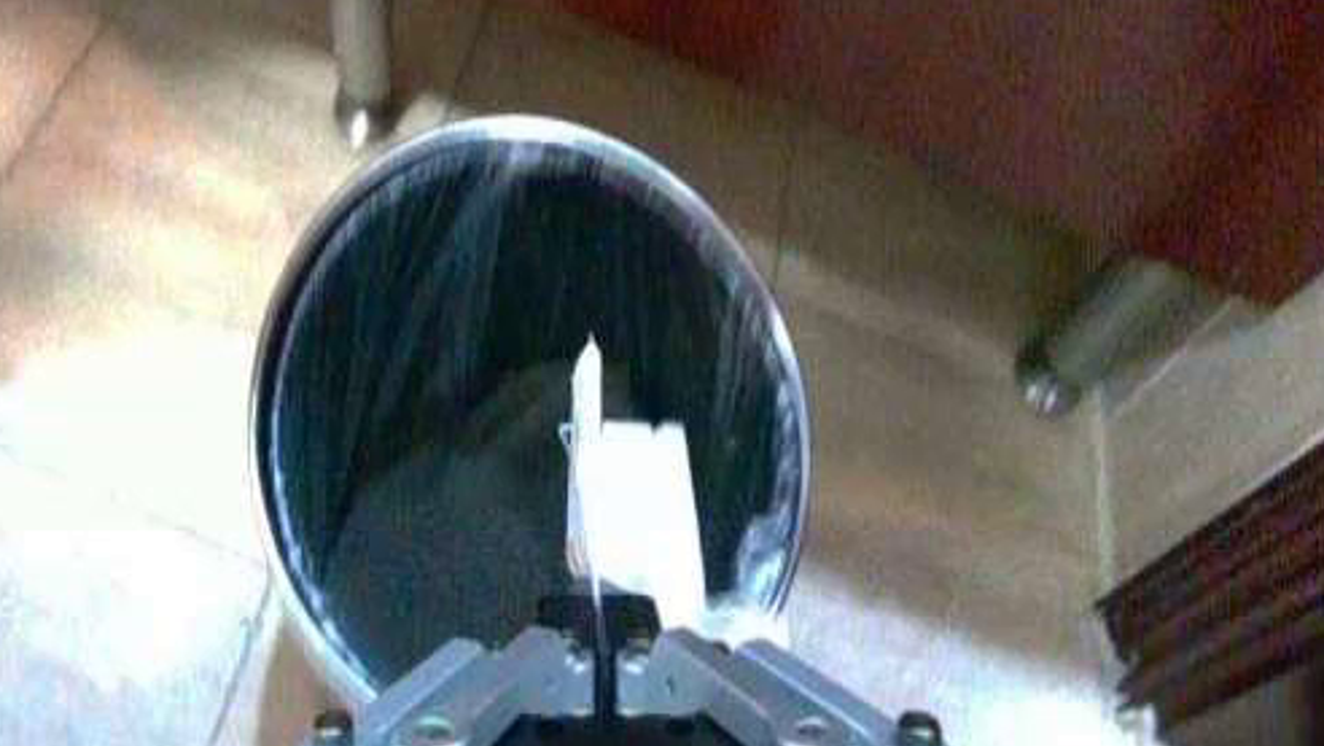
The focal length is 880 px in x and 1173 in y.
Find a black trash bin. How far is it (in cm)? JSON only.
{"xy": [442, 300], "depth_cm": 46.8}
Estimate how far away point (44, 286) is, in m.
0.655
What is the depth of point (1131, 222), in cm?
54.5
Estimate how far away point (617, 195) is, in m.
0.421
